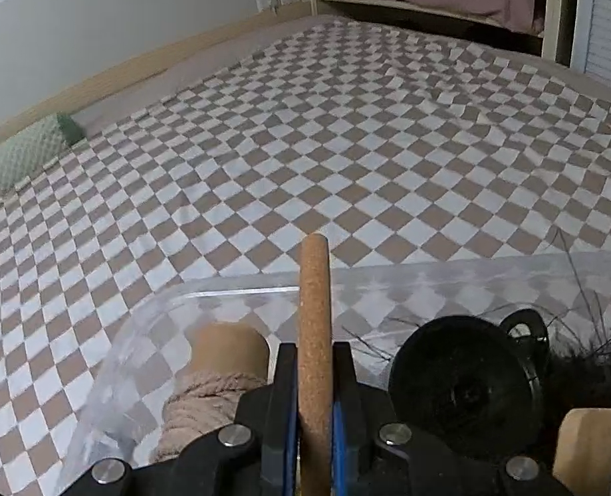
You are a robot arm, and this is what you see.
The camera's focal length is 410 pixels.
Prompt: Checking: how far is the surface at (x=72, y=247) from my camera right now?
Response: About 0.570 m from the camera.

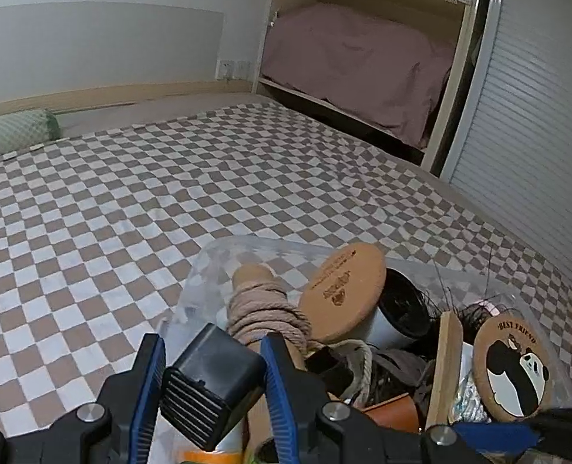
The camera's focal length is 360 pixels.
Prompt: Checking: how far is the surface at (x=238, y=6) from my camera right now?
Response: About 1.212 m from the camera.

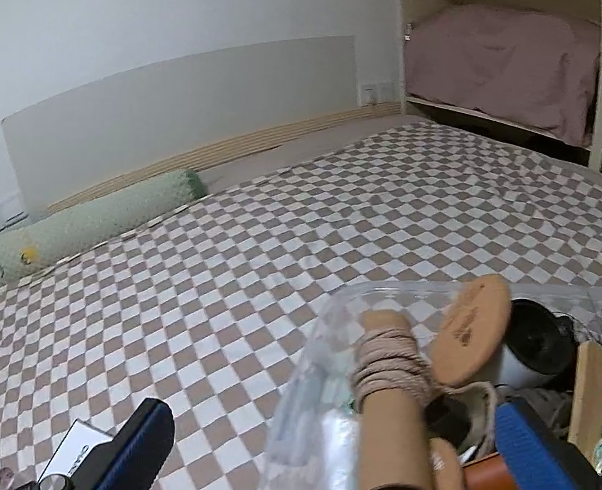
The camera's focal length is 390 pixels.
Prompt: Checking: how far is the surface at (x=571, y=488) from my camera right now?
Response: About 0.054 m from the camera.

